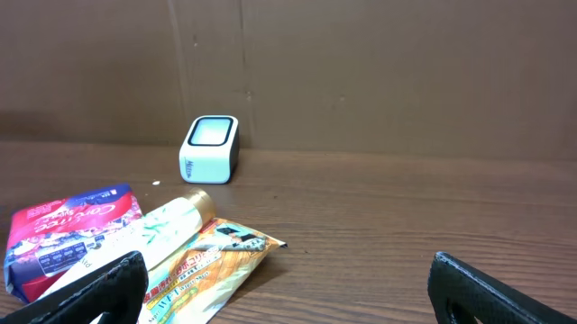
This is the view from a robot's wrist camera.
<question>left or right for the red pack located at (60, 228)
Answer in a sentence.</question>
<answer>For the red pack located at (60, 228), it's left.</answer>
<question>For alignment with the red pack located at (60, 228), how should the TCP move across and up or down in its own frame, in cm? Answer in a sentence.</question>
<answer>Move the gripper 24.7 cm left and 12.7 cm down.</answer>
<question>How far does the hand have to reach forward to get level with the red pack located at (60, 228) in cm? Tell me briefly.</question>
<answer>Around 18.3 cm forward.</answer>
